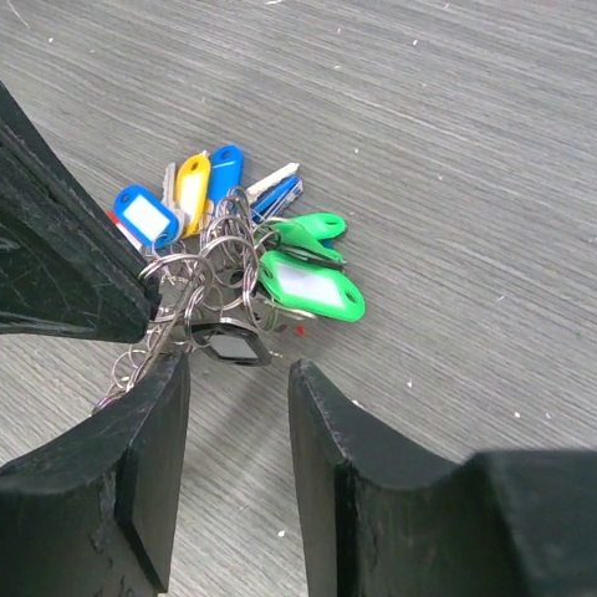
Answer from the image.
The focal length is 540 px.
Looking at the green tag seen at (310, 289), would the yellow tag seen at (193, 173) have to come closer to the camera or go farther from it to end up there?
Answer:
Closer.
quick one: does the blue tag seen at (146, 217) move right or left to get to the green tag seen at (310, 289)?
Answer:
Right.
Which lateral side of the fingertips, as seen in the photo, is the yellow tag seen at (193, 173) on?
Answer:
Left.
To get to the green tag seen at (310, 289), what vertical direction in the photo does the yellow tag seen at (193, 173) need to move in?
Answer:
Down.
